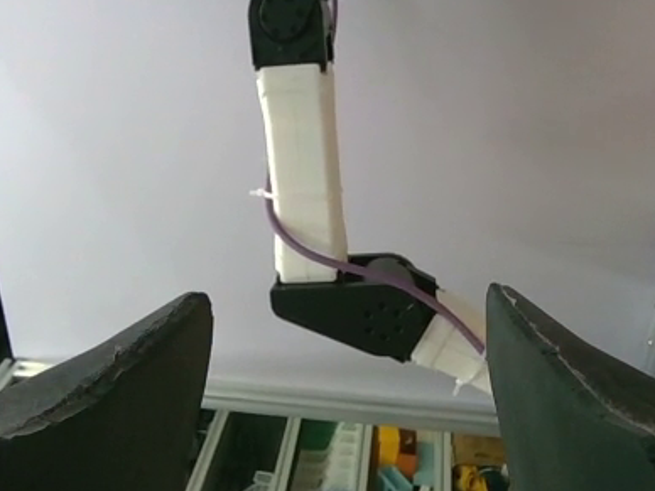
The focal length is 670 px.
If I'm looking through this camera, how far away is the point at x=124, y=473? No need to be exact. Approx. 10 cm.
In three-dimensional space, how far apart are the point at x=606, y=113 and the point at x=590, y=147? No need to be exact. Approx. 4 cm.
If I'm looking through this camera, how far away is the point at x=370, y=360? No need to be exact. Approx. 96 cm.
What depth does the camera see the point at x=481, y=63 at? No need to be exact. Approx. 70 cm.
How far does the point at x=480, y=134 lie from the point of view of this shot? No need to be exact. Approx. 75 cm.
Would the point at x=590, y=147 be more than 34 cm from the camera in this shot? Yes.
